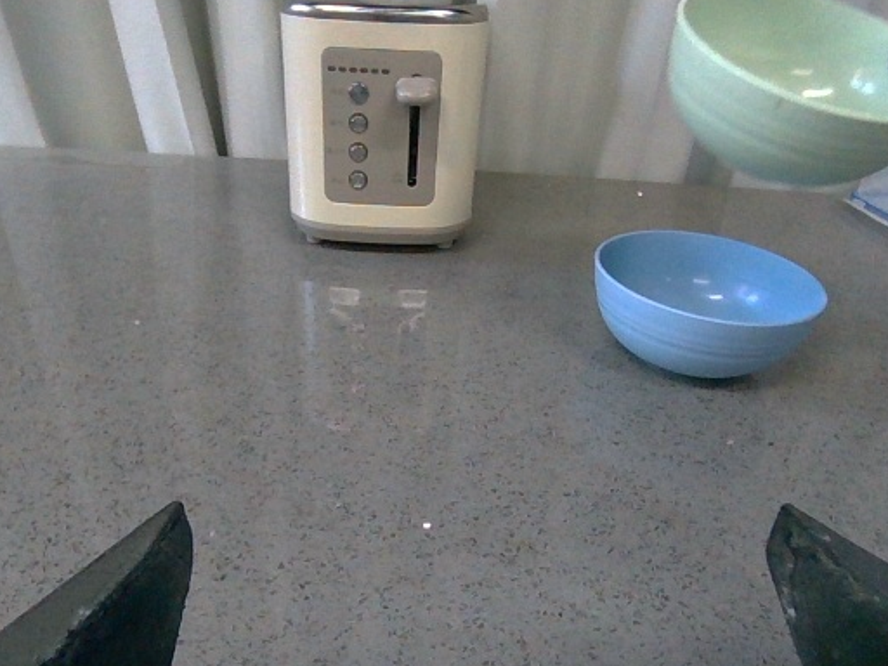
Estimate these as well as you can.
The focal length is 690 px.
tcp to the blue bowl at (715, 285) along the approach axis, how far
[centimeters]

35.9 centimeters

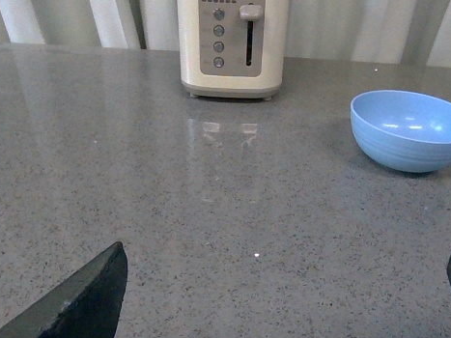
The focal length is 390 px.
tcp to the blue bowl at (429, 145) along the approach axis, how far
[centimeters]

24.7 centimeters

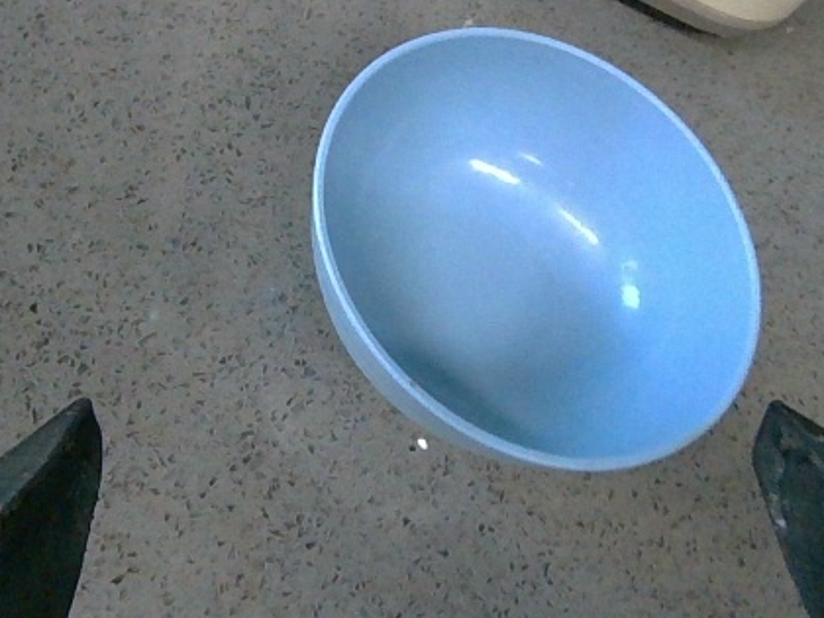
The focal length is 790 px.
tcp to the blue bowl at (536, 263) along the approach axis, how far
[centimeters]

15.5 centimeters

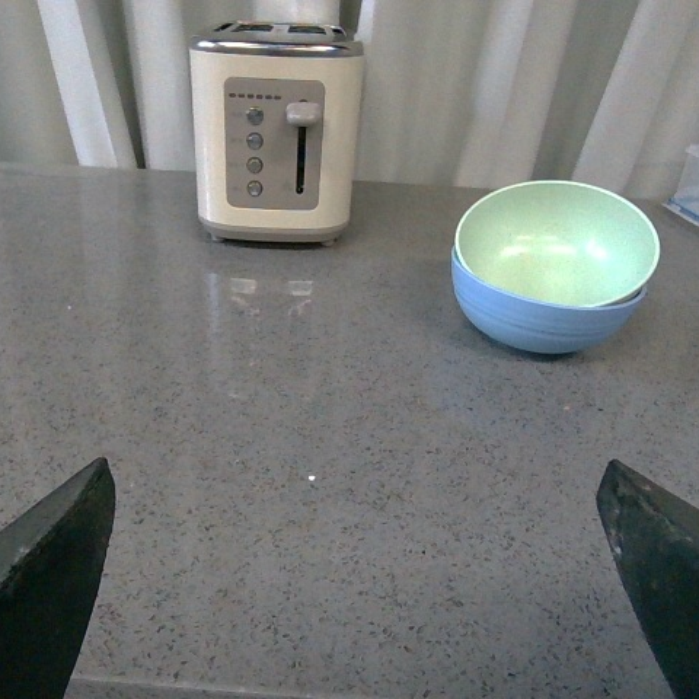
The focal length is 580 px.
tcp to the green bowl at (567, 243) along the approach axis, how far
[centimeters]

35.4 centimeters

